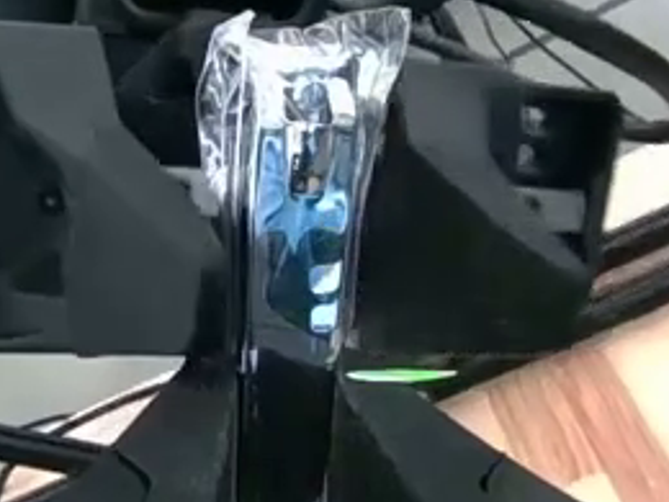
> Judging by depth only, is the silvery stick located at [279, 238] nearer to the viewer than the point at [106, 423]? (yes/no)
Yes.
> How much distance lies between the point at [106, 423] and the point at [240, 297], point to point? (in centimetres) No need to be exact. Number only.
72
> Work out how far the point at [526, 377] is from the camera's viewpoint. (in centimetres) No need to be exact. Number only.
60
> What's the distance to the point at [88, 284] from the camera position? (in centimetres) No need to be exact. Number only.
12
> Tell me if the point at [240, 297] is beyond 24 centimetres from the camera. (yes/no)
No.
